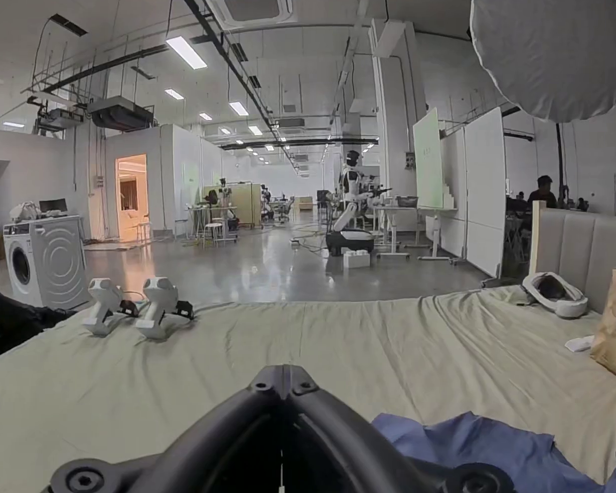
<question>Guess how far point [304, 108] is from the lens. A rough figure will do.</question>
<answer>747 cm</answer>
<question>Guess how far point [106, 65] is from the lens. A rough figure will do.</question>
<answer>370 cm</answer>
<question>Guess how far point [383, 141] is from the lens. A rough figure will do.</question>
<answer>578 cm</answer>
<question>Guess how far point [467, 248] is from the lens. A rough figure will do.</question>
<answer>336 cm</answer>
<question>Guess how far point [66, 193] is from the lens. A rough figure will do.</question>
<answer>546 cm</answer>
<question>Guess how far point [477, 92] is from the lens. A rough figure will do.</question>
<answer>600 cm</answer>
